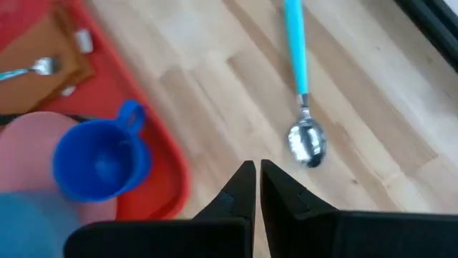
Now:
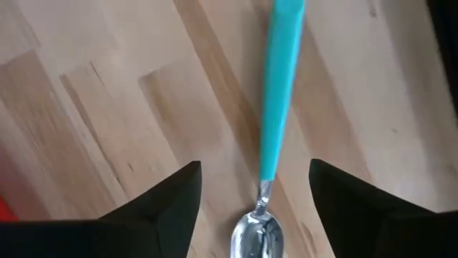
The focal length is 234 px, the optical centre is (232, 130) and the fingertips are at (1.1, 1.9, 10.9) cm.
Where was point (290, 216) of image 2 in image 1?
[327, 119]
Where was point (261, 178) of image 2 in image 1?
[298, 92]
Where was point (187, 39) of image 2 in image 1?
[244, 33]
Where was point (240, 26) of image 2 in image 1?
[269, 18]
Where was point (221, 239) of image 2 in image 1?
[286, 143]
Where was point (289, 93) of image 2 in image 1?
[302, 39]
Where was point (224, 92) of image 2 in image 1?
[269, 54]
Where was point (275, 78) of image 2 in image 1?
[294, 37]
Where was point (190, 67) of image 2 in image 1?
[249, 46]
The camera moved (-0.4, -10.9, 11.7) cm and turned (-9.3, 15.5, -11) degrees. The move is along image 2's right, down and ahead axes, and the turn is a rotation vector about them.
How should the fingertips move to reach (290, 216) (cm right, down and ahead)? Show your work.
Match in image 1: (327, 119)
Lens distortion: small
Without the rotation = (327, 119) rotated by (9.3, -15.5, 11) degrees = (264, 94)
Disparity in y = 94 - 216 = -122 px
Pixels from centre = 94 - 130 = -36 px
Depth = (focal length · move down - pixels from centre · move ahead) / disparity = (234 · (-10.9) - (-36) · 11.7) / (-122) = (-2550.6 - (-421.2)) / (-122) = -2129.4 / (-122) = 17.5 cm
Right of the camera = (x - centre x) · depth / focal length = (290 - 232) · 17.5 / 234 = 4.3 cm
Down from the camera = (y - centre y) · depth / focal length = (216 - 130) · 17.5 / 234 = 6.4 cm
Offset = (right, down, depth) - fingertips = (4.3, 6.4, 17.5) - (1.1, 1.9, 10.9) = (3.2, 4.5, 6.6) cm
Between the fingers? no
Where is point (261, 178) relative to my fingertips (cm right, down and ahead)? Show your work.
Match in image 1: (298, 92)
Lens distortion: small
Without the rotation = (298, 92) rotated by (9.3, -15.5, 11) degrees = (244, 62)
Disparity in y = 62 - 178 = -116 px
Pixels from centre = 62 - 130 = -68 px
Depth = (focal length · move down - pixels from centre · move ahead) / disparity = (234 · (-10.9) - (-68) · 11.7) / (-116) = (-2550.6 - (-795.6)) / (-116) = -1755 / (-116) = 15.1 cm
Right of the camera = (x - centre x) · depth / focal length = (261 - 232) · 15.1 / 234 = 1.9 cm
Down from the camera = (y - centre y) · depth / focal length = (178 - 130) · 15.1 / 234 = 3.1 cm
Offset = (right, down, depth) - fingertips = (1.9, 3.1, 15.1) - (1.1, 1.9, 10.9) = (0.8, 1.2, 4.2) cm
Between the fingers? no
